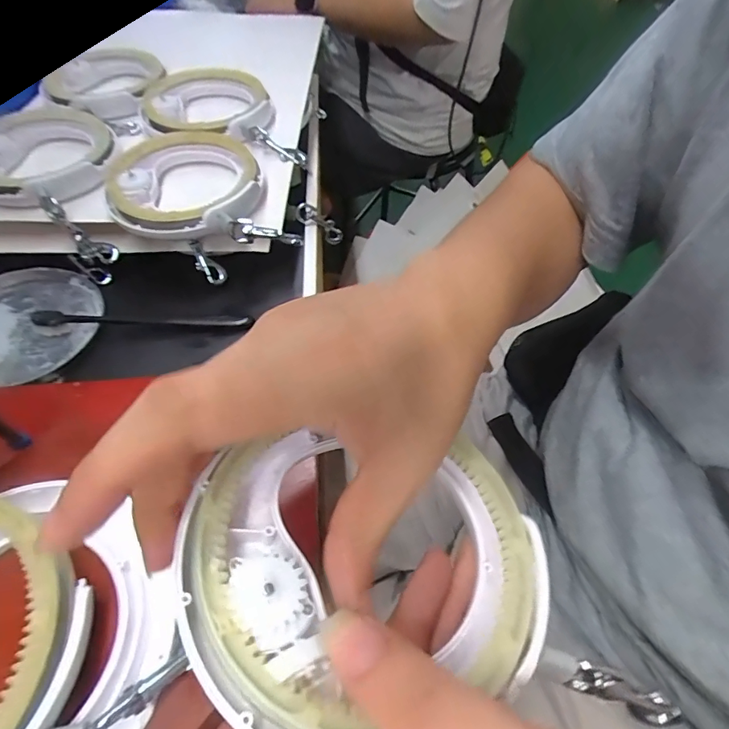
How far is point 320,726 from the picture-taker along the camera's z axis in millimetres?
130

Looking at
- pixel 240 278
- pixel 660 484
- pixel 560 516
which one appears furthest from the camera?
pixel 240 278

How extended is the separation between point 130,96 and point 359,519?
509mm

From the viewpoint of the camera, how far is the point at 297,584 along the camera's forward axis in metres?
0.153

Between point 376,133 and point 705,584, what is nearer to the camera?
point 705,584

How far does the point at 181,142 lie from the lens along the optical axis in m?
0.419

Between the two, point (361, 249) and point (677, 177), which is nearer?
point (677, 177)

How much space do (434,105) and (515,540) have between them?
3.021 feet

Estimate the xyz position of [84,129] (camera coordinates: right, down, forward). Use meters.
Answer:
(-0.265, -0.223, 0.435)

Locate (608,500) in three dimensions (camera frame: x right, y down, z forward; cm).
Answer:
(16.5, 9.2, 30.9)

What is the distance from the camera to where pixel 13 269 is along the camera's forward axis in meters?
0.409

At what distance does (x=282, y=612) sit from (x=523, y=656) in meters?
0.081

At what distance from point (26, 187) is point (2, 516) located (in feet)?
1.009

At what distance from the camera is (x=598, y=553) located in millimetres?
308

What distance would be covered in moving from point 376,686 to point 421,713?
0.045 ft

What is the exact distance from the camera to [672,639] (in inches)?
10.74

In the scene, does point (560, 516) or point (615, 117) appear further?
point (560, 516)

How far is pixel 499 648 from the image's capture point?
15.6cm

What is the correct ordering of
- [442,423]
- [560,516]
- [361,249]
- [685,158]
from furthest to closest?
[361,249]
[560,516]
[685,158]
[442,423]

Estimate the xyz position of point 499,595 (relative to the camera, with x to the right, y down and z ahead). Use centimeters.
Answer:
(5.0, 8.6, 17.1)

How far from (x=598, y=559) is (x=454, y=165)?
0.995m

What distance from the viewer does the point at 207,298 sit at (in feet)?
1.318

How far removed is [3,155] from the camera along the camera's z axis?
428 mm
